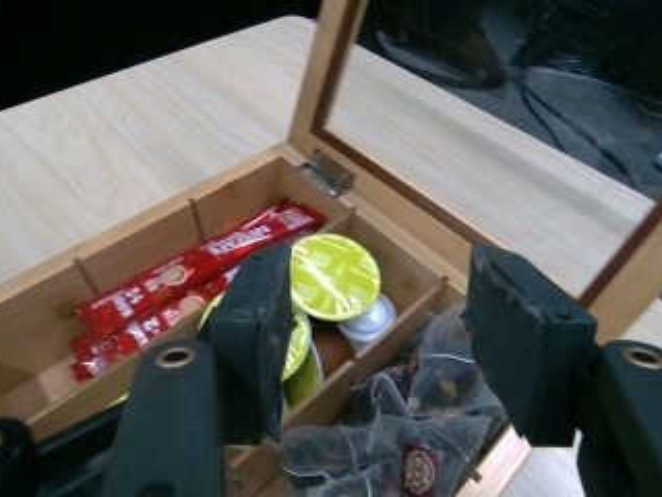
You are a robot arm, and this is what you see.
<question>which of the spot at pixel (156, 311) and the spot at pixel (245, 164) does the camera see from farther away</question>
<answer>The spot at pixel (245, 164).</answer>
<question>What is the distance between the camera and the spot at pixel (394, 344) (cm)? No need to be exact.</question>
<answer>Roughly 23 centimetres.</answer>
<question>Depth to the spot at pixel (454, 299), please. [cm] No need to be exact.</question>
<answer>Roughly 24 centimetres.</answer>
